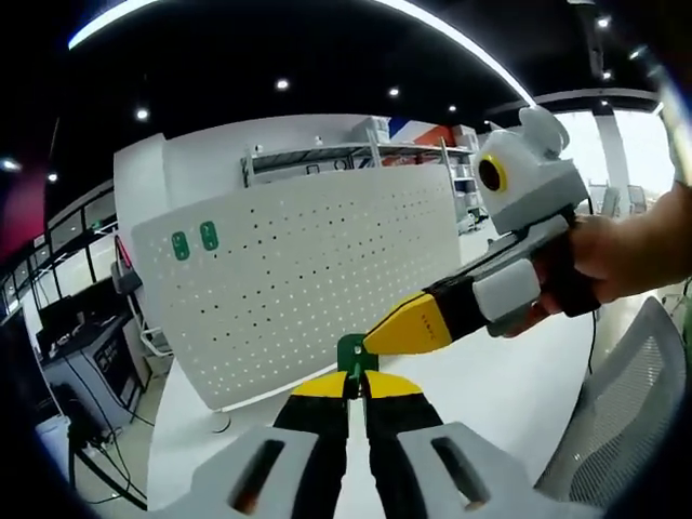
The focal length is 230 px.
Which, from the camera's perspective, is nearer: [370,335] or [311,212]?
[370,335]

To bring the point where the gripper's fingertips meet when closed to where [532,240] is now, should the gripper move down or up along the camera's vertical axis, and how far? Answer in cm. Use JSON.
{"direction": "up", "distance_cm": 6.3}

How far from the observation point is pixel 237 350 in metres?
0.34

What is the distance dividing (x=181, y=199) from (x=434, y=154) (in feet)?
12.94

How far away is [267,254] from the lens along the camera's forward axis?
0.35 metres

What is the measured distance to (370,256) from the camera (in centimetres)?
45.0

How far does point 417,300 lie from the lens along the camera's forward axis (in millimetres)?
108

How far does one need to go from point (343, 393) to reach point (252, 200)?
0.33m

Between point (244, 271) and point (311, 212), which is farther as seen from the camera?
point (311, 212)

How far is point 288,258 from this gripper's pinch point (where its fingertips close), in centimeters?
27.4

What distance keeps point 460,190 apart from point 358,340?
184.63 inches

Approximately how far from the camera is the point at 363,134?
2.73 metres

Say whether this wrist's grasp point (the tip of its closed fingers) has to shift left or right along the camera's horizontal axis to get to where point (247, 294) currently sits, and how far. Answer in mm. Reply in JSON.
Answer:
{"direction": "left", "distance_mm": 168}

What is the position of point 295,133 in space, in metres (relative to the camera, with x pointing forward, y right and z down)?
(2.627, -0.750, -1.747)

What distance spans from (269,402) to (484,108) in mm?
5587

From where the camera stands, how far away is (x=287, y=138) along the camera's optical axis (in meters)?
2.58

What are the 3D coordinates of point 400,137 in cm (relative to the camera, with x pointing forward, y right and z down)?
(351.8, 85.5, -222.7)

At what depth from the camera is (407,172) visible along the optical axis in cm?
47.6

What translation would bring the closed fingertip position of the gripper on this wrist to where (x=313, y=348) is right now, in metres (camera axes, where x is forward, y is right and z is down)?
(0.286, -0.072, 0.110)

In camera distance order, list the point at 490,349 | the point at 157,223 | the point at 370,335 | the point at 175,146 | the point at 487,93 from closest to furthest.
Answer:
the point at 370,335, the point at 157,223, the point at 490,349, the point at 175,146, the point at 487,93

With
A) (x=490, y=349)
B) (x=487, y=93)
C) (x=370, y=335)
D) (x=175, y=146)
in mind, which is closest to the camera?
(x=370, y=335)

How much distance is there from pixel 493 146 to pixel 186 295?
41.4 cm

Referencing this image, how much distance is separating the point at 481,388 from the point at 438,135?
194.36 inches

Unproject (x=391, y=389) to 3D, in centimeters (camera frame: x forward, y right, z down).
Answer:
(8.2, 1.6, 5.1)

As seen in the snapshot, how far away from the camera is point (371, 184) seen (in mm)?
433

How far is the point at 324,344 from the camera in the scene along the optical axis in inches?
16.58

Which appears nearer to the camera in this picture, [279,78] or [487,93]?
[279,78]
